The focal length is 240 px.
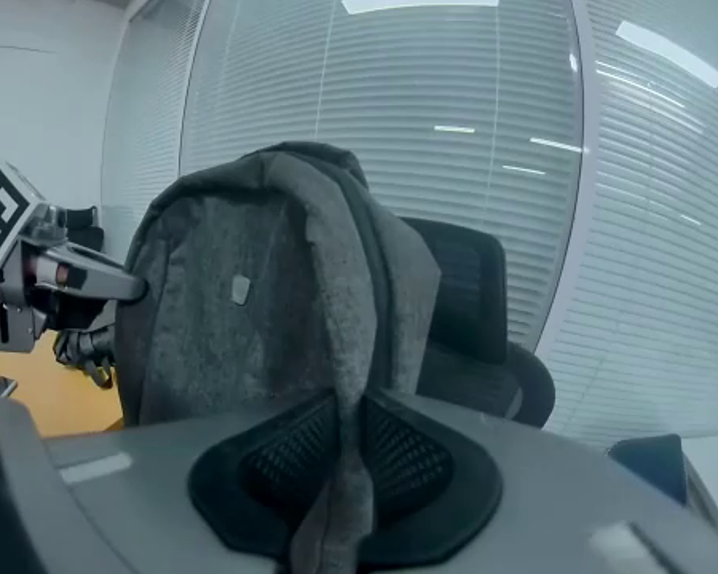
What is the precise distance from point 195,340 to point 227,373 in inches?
1.74

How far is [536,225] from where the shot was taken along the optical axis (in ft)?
1.195

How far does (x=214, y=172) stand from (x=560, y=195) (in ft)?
1.645

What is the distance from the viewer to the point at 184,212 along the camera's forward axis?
185 millimetres

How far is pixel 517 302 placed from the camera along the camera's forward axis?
0.411 metres

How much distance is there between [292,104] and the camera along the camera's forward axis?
468mm

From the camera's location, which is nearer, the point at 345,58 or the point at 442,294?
the point at 442,294

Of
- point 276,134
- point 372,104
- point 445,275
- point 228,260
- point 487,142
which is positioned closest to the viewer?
point 228,260

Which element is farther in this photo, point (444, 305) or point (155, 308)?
point (444, 305)

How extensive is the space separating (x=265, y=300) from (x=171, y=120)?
0.957 m

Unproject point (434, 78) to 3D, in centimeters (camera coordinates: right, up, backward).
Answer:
(14.7, 39.2, -35.5)

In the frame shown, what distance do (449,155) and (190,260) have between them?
1.430ft

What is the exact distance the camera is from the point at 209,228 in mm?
175

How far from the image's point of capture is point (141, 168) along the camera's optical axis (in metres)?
0.737

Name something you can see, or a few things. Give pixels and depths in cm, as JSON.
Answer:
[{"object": "chair", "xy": [468, 298], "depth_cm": 29.1}, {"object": "bag", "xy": [246, 292], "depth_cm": 16.2}]

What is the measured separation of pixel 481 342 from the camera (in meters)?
0.288

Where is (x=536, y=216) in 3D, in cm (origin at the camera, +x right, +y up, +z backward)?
(31.5, 12.2, -36.0)

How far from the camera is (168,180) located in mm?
669
